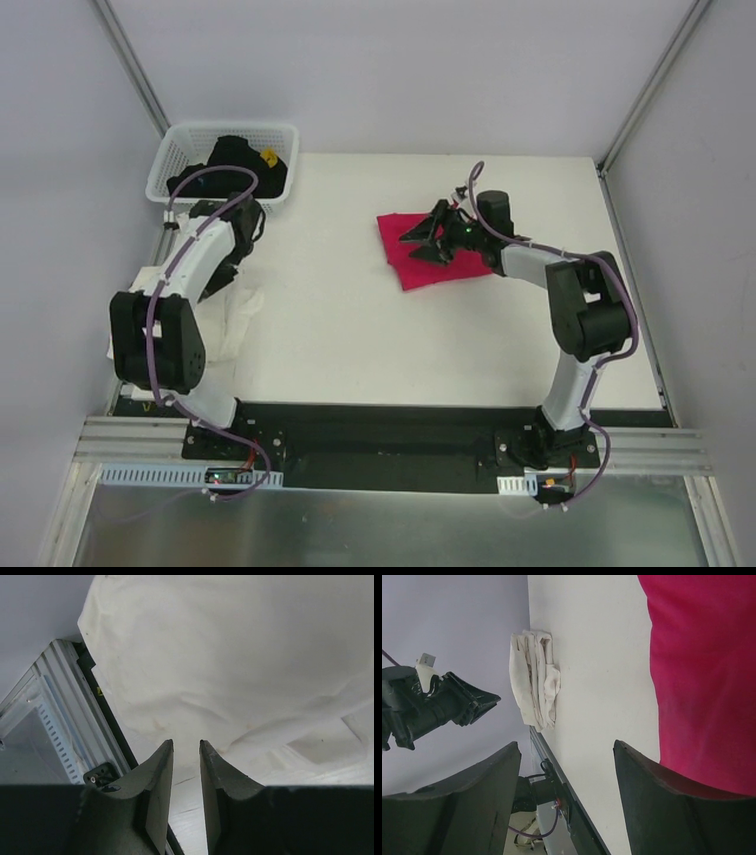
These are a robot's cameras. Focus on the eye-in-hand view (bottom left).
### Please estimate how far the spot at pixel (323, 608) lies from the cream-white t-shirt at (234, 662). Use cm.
Estimated: 6.9 cm.

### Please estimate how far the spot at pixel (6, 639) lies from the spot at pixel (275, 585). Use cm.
Estimated: 34.8 cm.

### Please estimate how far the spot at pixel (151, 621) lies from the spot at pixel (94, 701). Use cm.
Estimated: 20.3 cm.

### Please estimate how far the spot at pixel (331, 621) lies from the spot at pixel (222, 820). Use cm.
Estimated: 15.1 cm.

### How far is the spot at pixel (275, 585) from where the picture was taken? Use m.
Close to 0.162 m.

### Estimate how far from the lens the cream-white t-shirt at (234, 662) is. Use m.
0.185 m from the camera.

